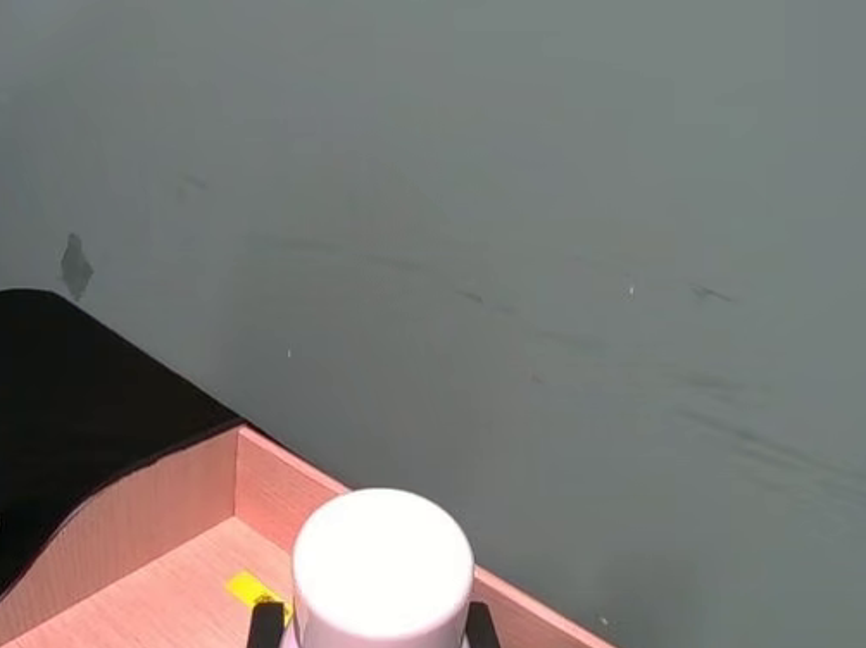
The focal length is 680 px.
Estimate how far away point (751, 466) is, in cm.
32.5
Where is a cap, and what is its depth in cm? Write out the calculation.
Position in the image: (383, 560)
Edges: (295, 594), (470, 594)
Size in pixels = 470 − 295 = 175 px
Physical size ≈ 3.0 cm
Depth = focal length × physical size ÷ size in pixels = 680 × 3.0 ÷ 175 = 11.7 cm
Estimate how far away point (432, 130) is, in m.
0.387
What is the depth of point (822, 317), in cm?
28.6
